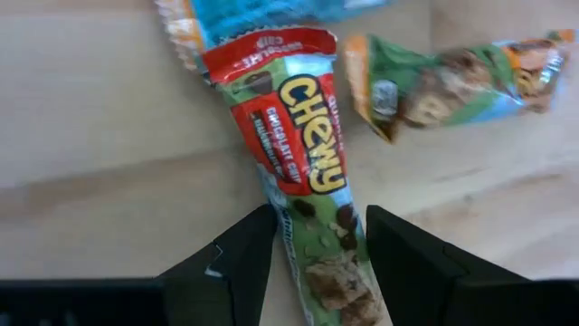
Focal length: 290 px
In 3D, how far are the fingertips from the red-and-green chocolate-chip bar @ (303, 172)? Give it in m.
0.031

